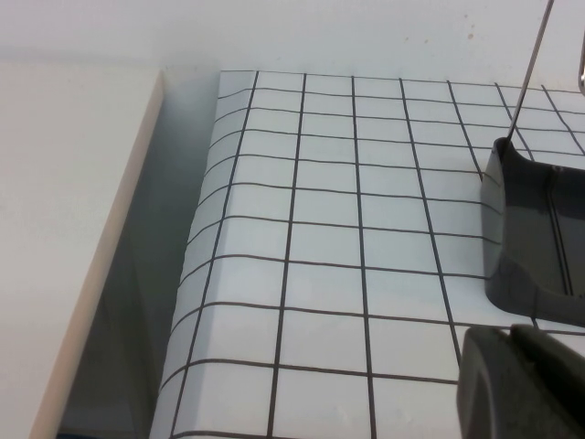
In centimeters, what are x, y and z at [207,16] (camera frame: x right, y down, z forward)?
(-8.9, -23.1, 60.7)

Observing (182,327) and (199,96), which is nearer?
(182,327)

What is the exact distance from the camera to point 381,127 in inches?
21.39

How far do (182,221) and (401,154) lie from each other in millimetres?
388

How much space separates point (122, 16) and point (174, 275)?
1.295 ft

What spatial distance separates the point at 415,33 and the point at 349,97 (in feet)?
0.334

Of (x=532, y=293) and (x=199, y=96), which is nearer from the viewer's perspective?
(x=532, y=293)

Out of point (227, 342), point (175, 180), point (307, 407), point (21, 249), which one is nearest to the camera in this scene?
point (307, 407)

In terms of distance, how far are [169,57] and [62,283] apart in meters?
0.356

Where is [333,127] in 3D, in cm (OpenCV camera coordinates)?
(4.3, -9.7, 54.0)

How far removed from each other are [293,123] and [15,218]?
262 millimetres

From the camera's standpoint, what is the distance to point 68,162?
486mm

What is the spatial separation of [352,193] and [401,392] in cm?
19.0

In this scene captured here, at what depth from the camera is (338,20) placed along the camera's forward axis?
1.969 ft

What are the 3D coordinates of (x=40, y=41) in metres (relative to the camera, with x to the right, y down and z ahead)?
(-0.284, -0.213, 0.637)

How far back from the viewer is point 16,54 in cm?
64.9

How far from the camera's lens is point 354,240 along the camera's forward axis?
404mm

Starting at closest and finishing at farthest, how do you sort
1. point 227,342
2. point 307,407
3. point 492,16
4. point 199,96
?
point 307,407 → point 227,342 → point 492,16 → point 199,96

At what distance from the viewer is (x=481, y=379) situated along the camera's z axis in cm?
9.5

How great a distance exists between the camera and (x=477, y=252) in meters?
0.398

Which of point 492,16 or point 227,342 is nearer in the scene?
point 227,342

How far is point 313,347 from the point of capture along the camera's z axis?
325mm

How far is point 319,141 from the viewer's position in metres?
0.518
